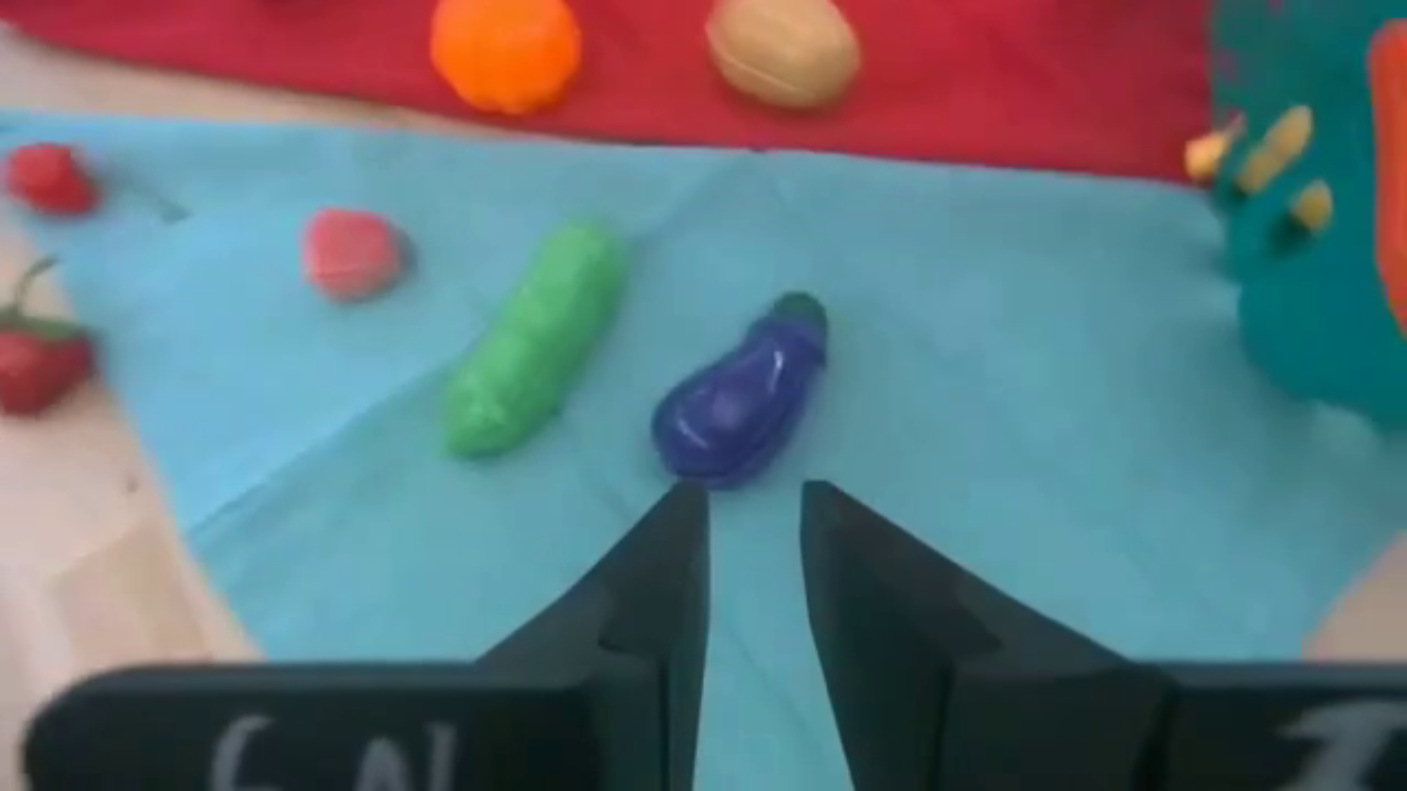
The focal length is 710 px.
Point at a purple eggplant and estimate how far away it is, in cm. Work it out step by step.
Location: (739, 396)
Opposite edges: (668, 470), (825, 340)
Size in pixels = √((825 - 668)² + (470 - 340)²) = 204 px
Actual size ≈ 6.5 cm
Depth = focal length × actual size / size in pixels = 710 × 6.5 / 204 = 22.6 cm
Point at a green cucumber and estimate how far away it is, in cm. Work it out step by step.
Location: (533, 337)
Opposite edges: (461, 455), (611, 238)
Size in pixels = √((611 - 461)² + (455 - 238)²) = 264 px
Actual size ≈ 8.6 cm
Depth = focal length × actual size / size in pixels = 710 × 8.6 / 264 = 23.1 cm
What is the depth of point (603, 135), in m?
0.272
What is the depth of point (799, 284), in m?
0.250
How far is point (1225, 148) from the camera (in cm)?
24.5
